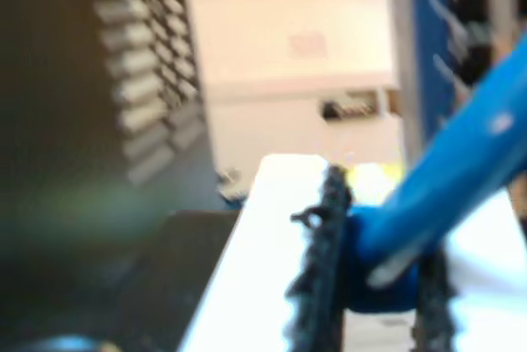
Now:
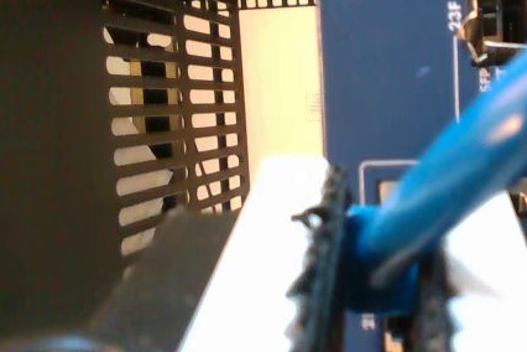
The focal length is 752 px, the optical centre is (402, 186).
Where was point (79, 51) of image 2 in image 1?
out of view
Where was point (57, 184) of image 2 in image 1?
[64, 35]
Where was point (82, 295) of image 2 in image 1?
[94, 140]
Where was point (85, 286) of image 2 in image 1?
[96, 132]
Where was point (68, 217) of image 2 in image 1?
[76, 67]
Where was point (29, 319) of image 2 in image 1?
[59, 156]
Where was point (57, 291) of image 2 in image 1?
[76, 134]
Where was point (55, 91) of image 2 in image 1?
out of view
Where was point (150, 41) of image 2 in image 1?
out of view
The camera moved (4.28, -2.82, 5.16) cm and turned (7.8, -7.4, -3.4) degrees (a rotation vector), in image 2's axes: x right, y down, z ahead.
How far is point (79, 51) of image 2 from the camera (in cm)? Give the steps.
Same point in image 1: out of view, so can't triangulate
Depth ≈ 36.0 cm
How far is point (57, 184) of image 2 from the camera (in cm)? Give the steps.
Same point in image 1: (64, 35)
Lens distortion: small
Corrected for the turn = (64, 35) rotated by (-7.8, 7.4, 3.4) degrees = (186, 128)
Disparity in x = 186 - 57 = 129 px
Pixels from centre = 186 - 402 = -216 px
Depth = (focal length · move right - pixels from centre · move ahead) / disparity = (752 · 4.28 - (-216) · 5.16) / 129 = (3218.56 - (-1114.56)) / 129 = 4333.12 / 129 = 33.6 cm
